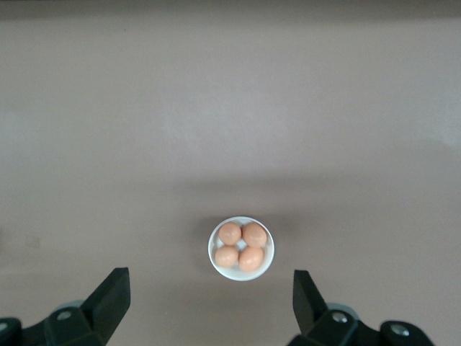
1. The bowl located at (241, 249) - right of the hand or not? Write 1 for yes and 0 for no.
1
2. Suppose you drive the end effector forward by 6.4 inches. Would you still come up short of the bowl located at (241, 249)? Write 1 for yes and 0 for no.
1
